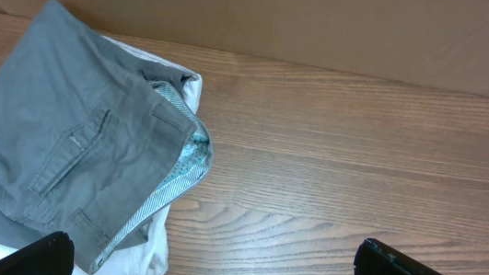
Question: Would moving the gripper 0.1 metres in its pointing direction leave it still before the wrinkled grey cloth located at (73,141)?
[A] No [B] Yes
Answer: [B] Yes

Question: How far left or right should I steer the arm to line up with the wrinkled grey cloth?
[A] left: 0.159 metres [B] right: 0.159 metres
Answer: [A] left: 0.159 metres

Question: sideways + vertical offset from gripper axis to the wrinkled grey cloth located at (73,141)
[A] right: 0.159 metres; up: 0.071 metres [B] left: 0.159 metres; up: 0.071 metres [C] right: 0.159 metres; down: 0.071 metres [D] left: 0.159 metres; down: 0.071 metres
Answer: [D] left: 0.159 metres; down: 0.071 metres

